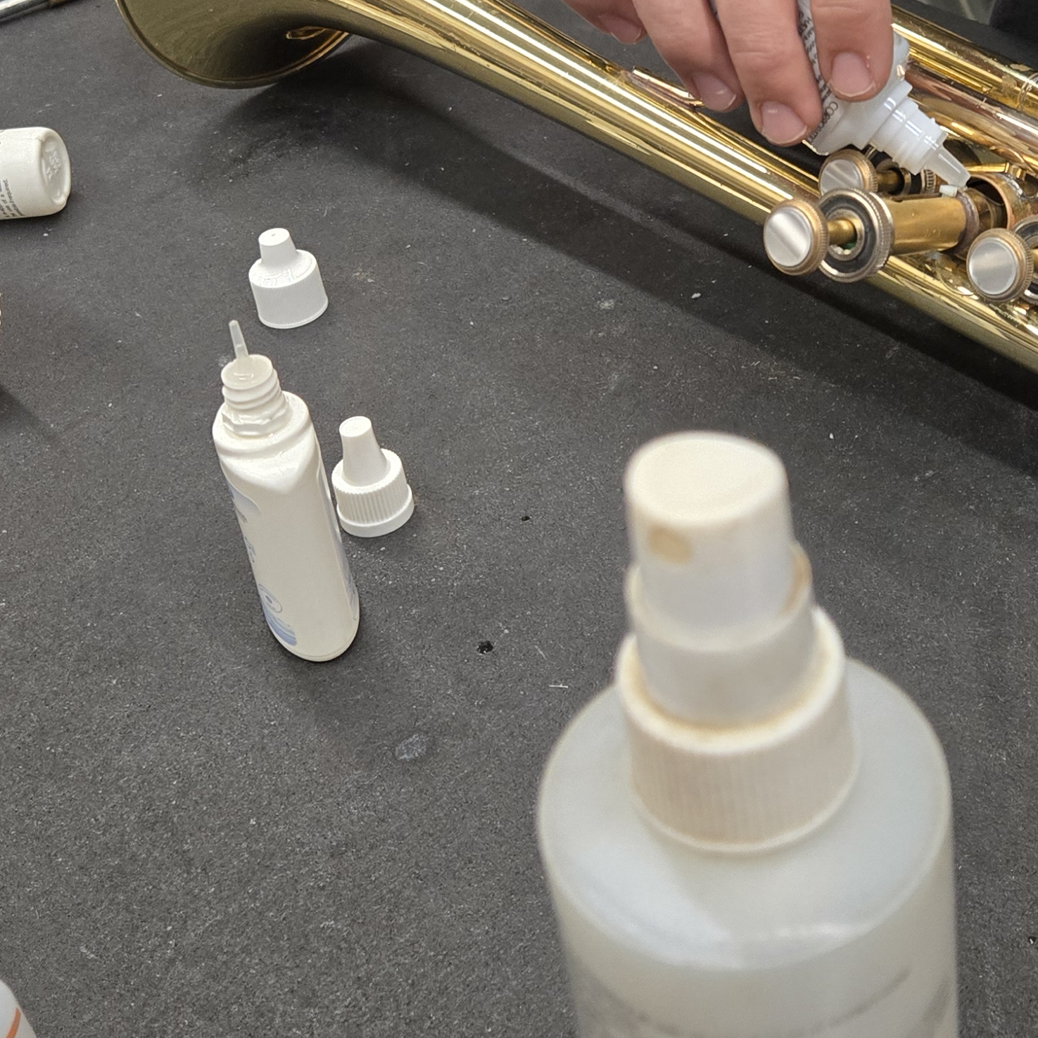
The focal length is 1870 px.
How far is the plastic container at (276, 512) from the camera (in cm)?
42.6
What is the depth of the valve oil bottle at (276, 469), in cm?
42.6
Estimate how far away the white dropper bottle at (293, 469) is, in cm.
42.6
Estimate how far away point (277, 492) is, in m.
0.414
